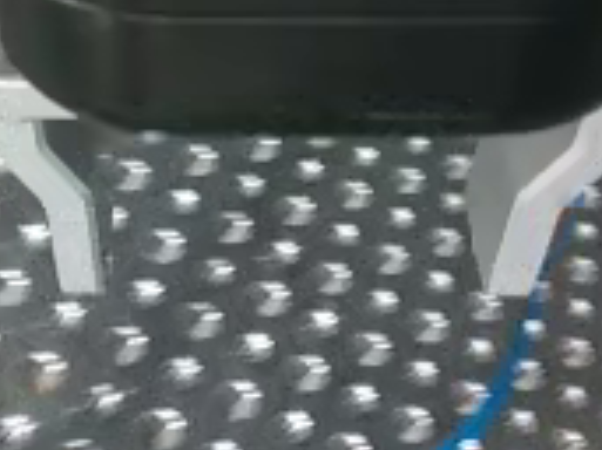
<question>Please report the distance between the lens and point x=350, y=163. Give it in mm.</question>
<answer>around 286 mm</answer>
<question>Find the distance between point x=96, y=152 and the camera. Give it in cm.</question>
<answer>around 24.9 cm</answer>
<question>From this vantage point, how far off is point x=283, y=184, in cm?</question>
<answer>around 27.1 cm</answer>
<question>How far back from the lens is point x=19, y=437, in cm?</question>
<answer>around 20.5 cm</answer>
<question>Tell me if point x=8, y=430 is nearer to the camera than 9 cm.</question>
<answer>nope</answer>
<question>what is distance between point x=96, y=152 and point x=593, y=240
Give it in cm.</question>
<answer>around 14.9 cm</answer>
